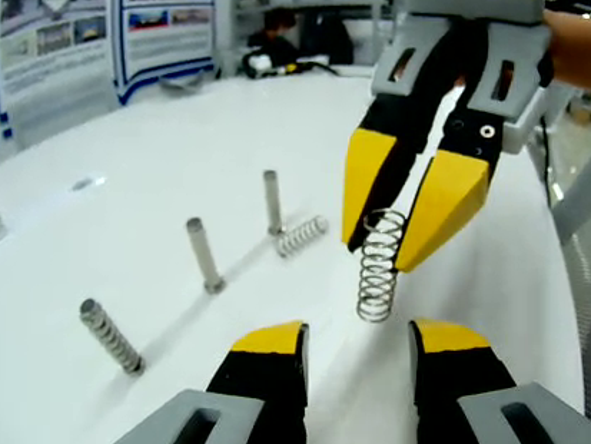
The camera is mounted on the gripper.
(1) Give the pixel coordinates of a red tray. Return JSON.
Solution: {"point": null}
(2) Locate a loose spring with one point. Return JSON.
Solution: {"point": [301, 235]}
